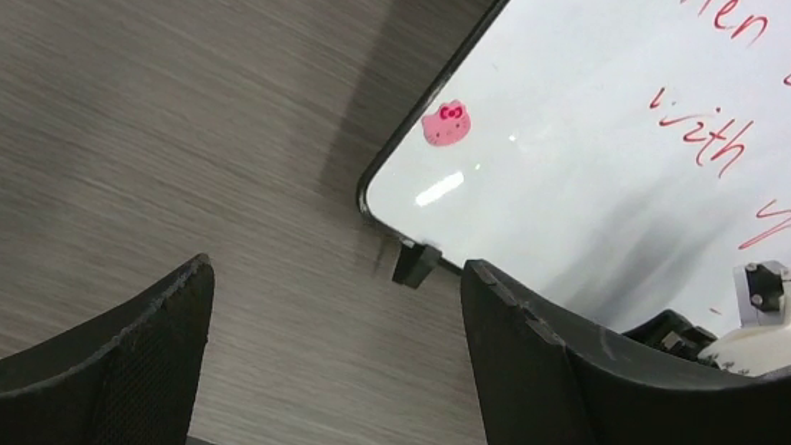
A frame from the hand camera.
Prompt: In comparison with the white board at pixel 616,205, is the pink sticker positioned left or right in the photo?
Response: Left.

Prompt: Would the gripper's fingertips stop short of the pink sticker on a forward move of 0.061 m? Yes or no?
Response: Yes.

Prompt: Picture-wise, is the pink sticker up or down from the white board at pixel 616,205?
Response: Up.

